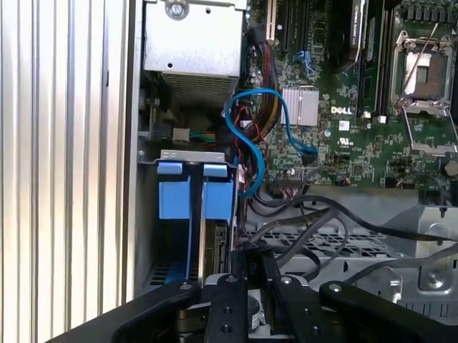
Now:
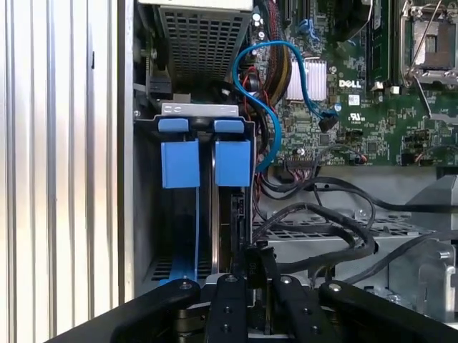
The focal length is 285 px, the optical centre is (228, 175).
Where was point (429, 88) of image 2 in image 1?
[416, 117]
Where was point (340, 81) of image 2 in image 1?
[332, 108]
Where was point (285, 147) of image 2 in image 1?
[277, 167]
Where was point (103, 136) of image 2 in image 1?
[114, 150]
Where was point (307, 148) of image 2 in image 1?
[297, 169]
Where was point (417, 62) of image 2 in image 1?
[407, 92]
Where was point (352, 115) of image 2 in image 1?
[341, 139]
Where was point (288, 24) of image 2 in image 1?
[285, 53]
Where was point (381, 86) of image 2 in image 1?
[368, 116]
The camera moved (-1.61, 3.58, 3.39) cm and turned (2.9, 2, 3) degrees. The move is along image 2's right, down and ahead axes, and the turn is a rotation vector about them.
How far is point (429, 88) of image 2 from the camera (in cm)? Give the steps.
Same point in image 1: (416, 117)
Lens distortion: small
With the camera's turn undone = (416, 117) rotated by (-2.9, -2, -3) degrees = (398, 124)
Shift in y = 124 - 88 = 36 px
Pixels from centre = 124 - 175 = -51 px
Depth = (focal length × move down - pixels from centre × move ahead) / shift = (285 × 3.58 - (-51) × 3.39) / 36 = (1020.3 - (-172.89)) / 36 = 1193.19 / 36 = 33.1 cm
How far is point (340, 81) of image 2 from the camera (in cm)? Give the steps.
Same point in image 1: (332, 108)
Lens distortion: small
With the camera's turn undone = (332, 108) rotated by (-2.9, -2, -3) degrees = (317, 119)
Shift in y = 119 - 81 = 38 px
Pixels from centre = 119 - 175 = -56 px
Depth = (focal length × move down - pixels from centre × move ahead) / shift = (285 × 3.58 - (-56) × 3.39) / 38 = (1020.3 - (-189.84)) / 38 = 1210.14 / 38 = 31.8 cm
